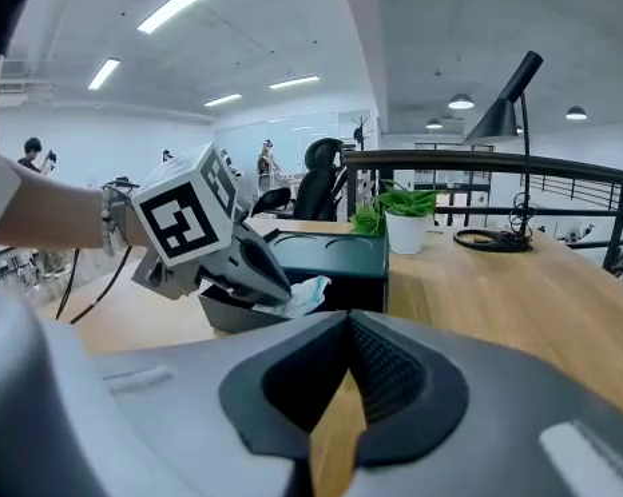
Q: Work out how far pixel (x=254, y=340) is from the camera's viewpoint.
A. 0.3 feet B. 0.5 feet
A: A
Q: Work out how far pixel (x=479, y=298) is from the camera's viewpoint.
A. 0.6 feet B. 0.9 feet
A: B
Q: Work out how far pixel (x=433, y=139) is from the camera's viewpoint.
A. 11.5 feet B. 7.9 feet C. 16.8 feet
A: C
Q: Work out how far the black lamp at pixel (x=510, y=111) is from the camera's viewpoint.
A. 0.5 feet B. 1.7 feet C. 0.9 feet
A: C
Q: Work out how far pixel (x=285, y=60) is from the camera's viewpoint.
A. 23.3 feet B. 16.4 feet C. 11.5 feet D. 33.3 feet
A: C
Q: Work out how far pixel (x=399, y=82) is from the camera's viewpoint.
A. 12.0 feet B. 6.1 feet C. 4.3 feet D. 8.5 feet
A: A
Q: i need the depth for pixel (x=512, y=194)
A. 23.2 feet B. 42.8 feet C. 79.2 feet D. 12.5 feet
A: D
